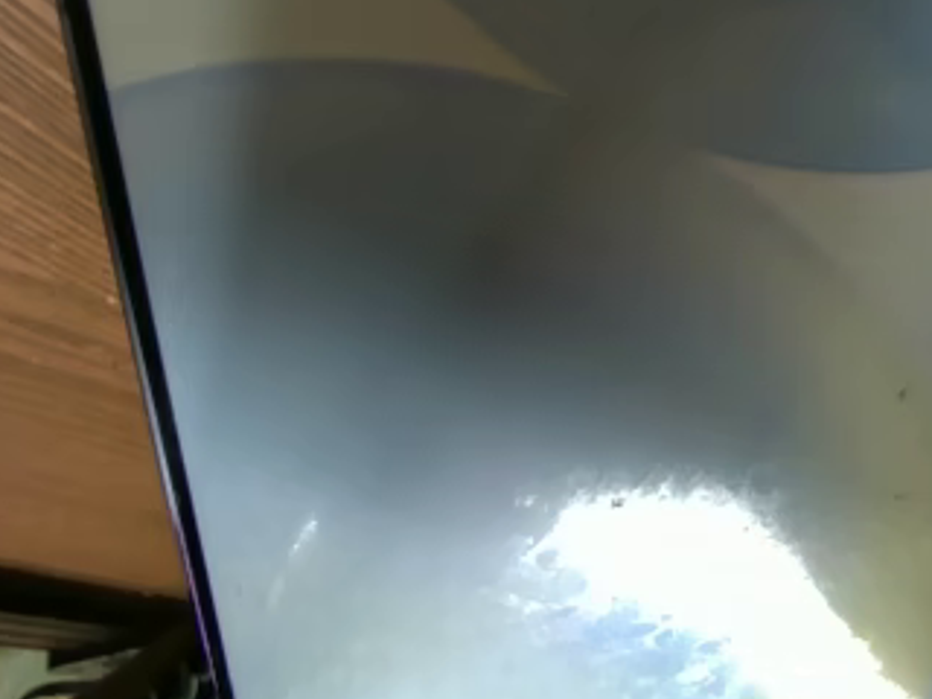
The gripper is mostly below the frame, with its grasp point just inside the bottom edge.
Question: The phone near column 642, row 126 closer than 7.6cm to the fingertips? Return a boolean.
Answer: True

